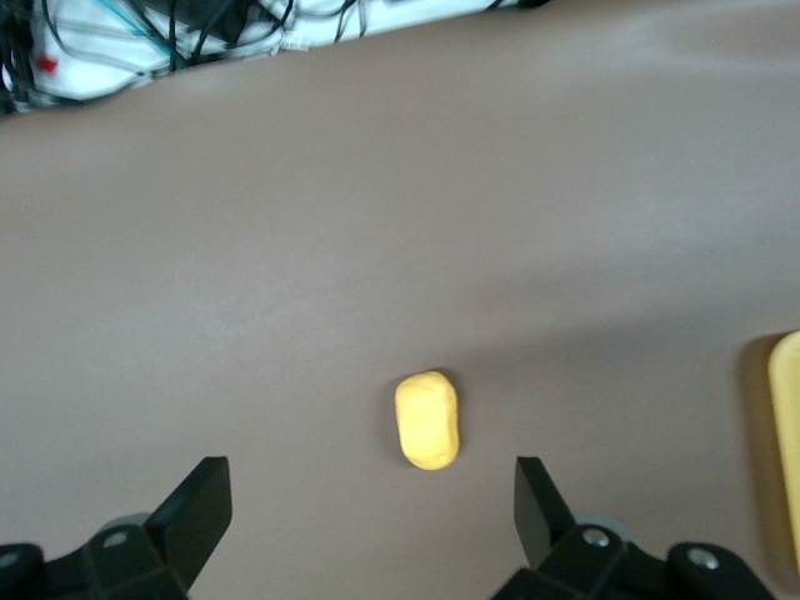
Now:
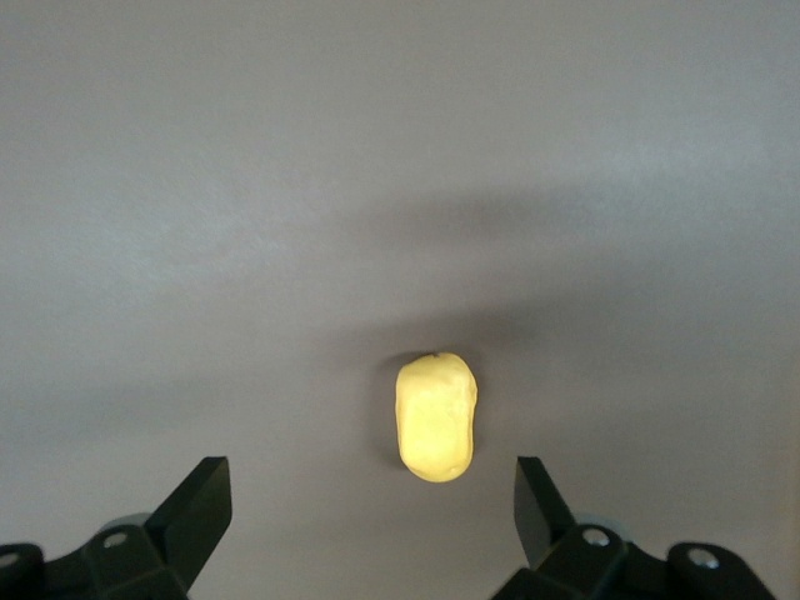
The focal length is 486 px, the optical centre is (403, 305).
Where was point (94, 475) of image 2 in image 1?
hidden
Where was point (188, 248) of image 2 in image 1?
[247, 309]
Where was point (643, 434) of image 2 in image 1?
[595, 429]
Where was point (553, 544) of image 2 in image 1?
on the gripper
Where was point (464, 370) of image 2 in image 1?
[442, 382]
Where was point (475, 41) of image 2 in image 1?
[434, 155]
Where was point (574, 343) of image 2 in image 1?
[530, 360]
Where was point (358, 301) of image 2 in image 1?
[366, 339]
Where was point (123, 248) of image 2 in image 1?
[203, 312]
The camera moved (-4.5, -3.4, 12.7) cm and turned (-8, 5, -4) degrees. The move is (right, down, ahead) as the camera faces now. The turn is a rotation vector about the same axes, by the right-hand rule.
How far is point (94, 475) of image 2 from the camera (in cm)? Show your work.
In image 1: hidden, so can't triangulate
Depth ~ 34.7 cm
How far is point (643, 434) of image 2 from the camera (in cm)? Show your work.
In image 1: (595, 429)
Lens distortion: small
Corrected for the turn = (595, 429) rotated by (8, -5, 4) degrees = (537, 367)
Disparity in x = 537 - 643 = -106 px
Pixels from centre = 537 - 403 = 134 px
Depth = (focal length * move right - pixels from centre * move ahead) / disparity = (486 * (-4.5) - 134 * 12.7) / (-106) = (-2187 - 1701.8) / (-106) = -3888.8 / (-106) = 36.7 cm
